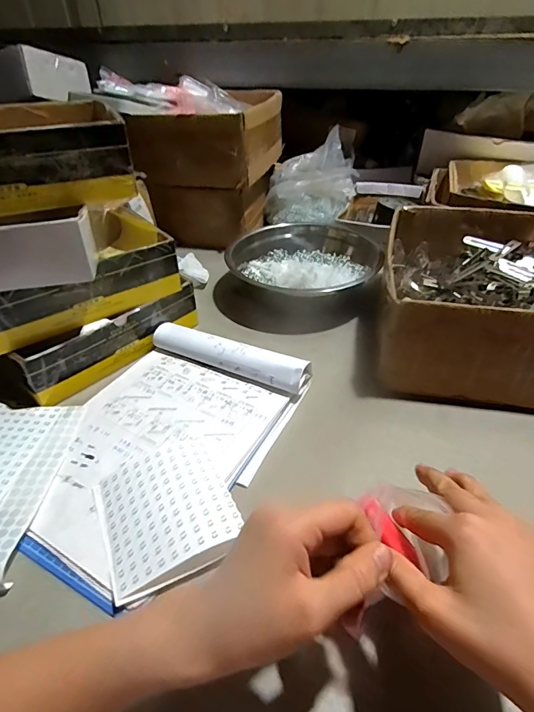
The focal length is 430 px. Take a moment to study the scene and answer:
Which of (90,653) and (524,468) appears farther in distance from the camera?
(524,468)

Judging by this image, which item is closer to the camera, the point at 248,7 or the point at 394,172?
the point at 248,7

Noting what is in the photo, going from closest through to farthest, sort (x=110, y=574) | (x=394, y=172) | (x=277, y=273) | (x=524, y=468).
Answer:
(x=110, y=574)
(x=524, y=468)
(x=277, y=273)
(x=394, y=172)

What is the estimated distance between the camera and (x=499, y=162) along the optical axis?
2.681 feet

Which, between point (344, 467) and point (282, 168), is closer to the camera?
point (344, 467)

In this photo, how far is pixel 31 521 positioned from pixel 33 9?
1.11m

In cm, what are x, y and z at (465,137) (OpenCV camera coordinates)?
(38.6, -42.5, 82.9)

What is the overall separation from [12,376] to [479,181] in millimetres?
871

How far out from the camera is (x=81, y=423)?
0.48 meters

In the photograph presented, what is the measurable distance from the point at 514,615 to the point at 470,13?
34.84 inches

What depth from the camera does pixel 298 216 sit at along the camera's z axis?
0.85 metres

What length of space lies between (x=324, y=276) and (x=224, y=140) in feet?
1.01

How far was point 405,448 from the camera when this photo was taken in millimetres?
462

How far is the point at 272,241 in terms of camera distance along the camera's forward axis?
746 millimetres

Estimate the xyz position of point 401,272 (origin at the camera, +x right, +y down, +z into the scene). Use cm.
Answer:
(21.0, -13.0, 66.7)

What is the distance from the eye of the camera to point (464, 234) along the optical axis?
2.255ft

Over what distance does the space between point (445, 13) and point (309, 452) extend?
0.78 metres

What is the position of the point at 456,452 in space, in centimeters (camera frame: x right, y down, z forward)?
(19.9, 10.2, 44.9)

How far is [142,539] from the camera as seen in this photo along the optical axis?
0.36 m

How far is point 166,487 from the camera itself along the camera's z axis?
1.300 ft

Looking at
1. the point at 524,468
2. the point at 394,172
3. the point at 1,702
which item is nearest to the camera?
the point at 1,702

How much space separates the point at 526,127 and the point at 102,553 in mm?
1009

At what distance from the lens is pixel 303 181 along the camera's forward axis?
33.80 inches
